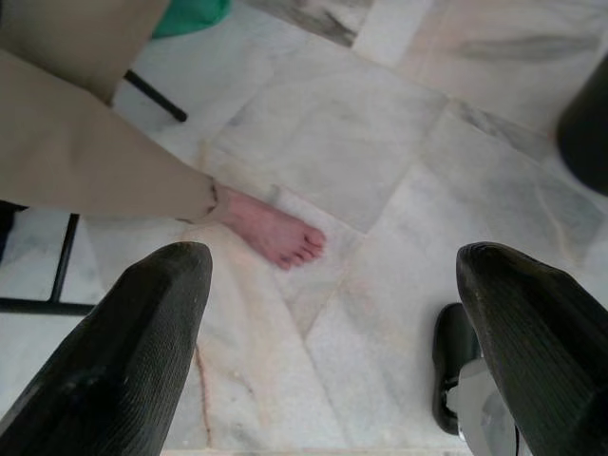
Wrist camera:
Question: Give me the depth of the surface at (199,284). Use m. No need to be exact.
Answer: It's 0.09 m away.

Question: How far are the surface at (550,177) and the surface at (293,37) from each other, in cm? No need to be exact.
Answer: Roughly 58 cm in a straight line.

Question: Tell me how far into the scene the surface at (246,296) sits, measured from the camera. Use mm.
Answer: It's 702 mm away.

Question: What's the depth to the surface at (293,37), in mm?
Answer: I'd estimate 839 mm.

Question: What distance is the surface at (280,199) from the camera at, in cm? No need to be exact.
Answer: Roughly 74 cm.

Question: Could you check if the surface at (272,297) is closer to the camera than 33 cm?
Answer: Nope.

